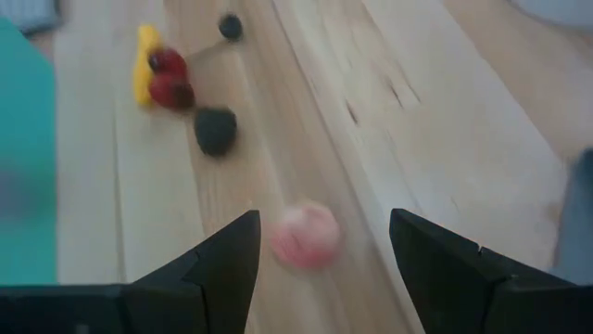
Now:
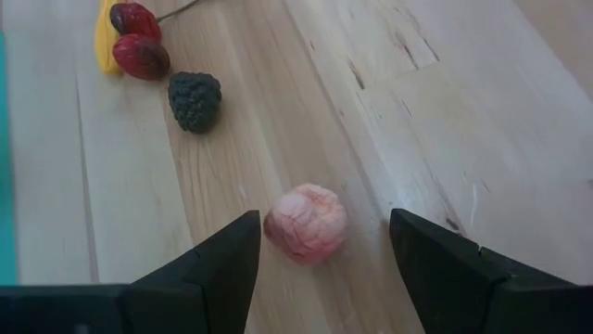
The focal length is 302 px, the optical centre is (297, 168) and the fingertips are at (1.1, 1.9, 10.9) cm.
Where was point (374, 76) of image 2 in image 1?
[367, 114]
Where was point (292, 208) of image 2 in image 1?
[294, 221]
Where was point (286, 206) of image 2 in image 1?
[289, 219]
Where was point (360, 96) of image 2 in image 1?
[355, 130]
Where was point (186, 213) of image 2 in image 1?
[203, 222]
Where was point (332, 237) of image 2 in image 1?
[326, 246]
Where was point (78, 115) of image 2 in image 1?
[114, 138]
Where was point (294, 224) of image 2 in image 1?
[295, 234]
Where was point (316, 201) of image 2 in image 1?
[314, 216]
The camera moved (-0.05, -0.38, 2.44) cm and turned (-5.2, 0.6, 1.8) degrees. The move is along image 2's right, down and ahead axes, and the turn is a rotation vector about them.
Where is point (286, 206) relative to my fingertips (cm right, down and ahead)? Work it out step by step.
In image 1: (289, 219)
Lens distortion: small
Without the rotation = (289, 219) rotated by (5.2, -0.6, -1.8) degrees = (287, 191)
Parallax in y = 191 - 206 = -15 px
Pixels from centre = 191 - 168 = 23 px
Depth = (focal length * move down - pixels from centre * move ahead) / parallax = (302 * (-0.38) - 23 * 2.44) / (-15) = (-114.76 - 56.12) / (-15) = -170.88 / (-15) = 11.4 cm
Right of the camera = (x - centre x) * depth / focal length = (286 - 297) * 11.4 / 302 = -0.4 cm
Down from the camera = (y - centre y) * depth / focal length = (206 - 168) * 11.4 / 302 = 1.4 cm
Offset = (right, down, depth) - fingertips = (-0.4, 1.4, 11.4) - (1.1, 1.9, 10.9) = (-1.5, -0.5, 0.5) cm
Would closing now pinch that exact spot? maybe
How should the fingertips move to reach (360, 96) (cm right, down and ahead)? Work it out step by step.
In image 1: (355, 130)
Lens distortion: small
Without the rotation = (355, 130) rotated by (5.2, -0.6, -1.8) degrees = (351, 100)
Parallax in x = 351 - 360 = -9 px, too small to triangulate
Depth: about 13.9 cm
Right of the camera = (x - centre x) * depth / focal length = (360 - 297) * 13.9 / 302 = 2.9 cm
Down from the camera = (y - centre y) * depth / focal length = (96 - 168) * 13.9 / 302 = -3.3 cm
Offset = (right, down, depth) - fingertips = (2.9, -3.3, 13.9) - (1.1, 1.9, 10.9) = (1.8, -5.2, 3.0) cm
Would closing now pinch that exact spot? no
